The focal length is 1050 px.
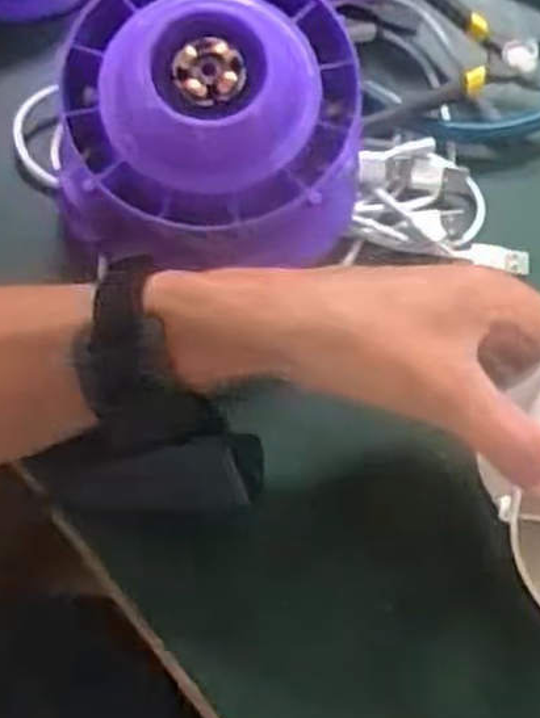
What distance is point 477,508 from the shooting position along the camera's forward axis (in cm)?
45.2

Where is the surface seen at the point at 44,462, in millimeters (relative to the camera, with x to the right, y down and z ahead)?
(-94, 43, 437)

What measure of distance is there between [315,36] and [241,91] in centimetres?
5.3

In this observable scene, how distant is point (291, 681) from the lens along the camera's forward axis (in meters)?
0.44

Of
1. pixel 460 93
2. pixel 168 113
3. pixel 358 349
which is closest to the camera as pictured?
pixel 358 349

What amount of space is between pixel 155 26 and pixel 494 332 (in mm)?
194

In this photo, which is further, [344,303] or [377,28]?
[377,28]

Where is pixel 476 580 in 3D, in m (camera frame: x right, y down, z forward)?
(0.087, 0.093, 0.448)

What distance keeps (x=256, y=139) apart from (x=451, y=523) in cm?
18.3

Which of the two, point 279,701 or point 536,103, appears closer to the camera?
point 279,701

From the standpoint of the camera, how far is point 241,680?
441mm

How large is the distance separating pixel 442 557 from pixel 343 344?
131mm

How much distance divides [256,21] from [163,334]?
0.15m

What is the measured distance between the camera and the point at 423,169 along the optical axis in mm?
504

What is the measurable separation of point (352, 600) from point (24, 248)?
224mm

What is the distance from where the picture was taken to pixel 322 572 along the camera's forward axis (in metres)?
0.45

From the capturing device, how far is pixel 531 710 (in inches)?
17.03

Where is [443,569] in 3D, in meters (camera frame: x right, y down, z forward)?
(0.073, 0.089, 0.451)

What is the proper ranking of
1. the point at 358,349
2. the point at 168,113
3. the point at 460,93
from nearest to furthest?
1. the point at 358,349
2. the point at 168,113
3. the point at 460,93

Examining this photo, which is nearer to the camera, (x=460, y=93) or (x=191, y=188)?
(x=191, y=188)

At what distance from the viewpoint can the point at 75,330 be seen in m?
0.39

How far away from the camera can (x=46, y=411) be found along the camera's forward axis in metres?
0.42

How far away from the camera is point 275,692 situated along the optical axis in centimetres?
44.0
